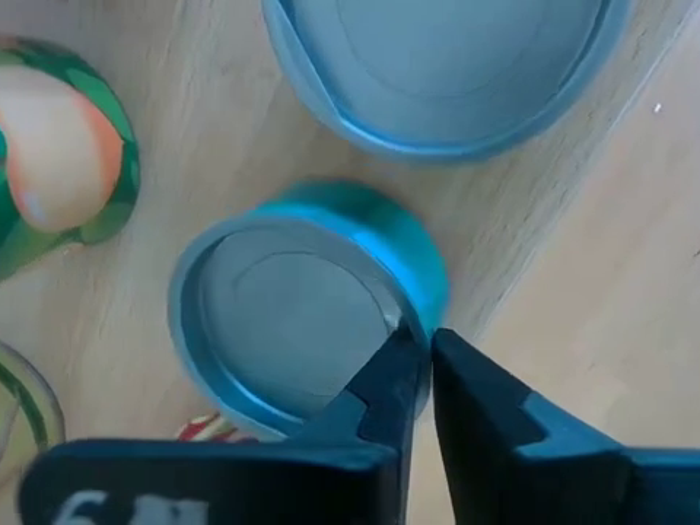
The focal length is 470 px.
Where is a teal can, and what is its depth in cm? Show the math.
Position in the image: (311, 274)
Edge pixels: (188, 369), (421, 226)
Span in pixels = sqrt((421 - 188)**2 + (369 - 226)**2) = 273 px
Physical span ~ 7.1 cm
Depth = focal length * physical span / span in pixels = 470 * 7.1 / 273 = 12.2 cm
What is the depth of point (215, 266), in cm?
11.6
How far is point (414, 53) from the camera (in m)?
0.089
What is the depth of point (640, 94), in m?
0.237
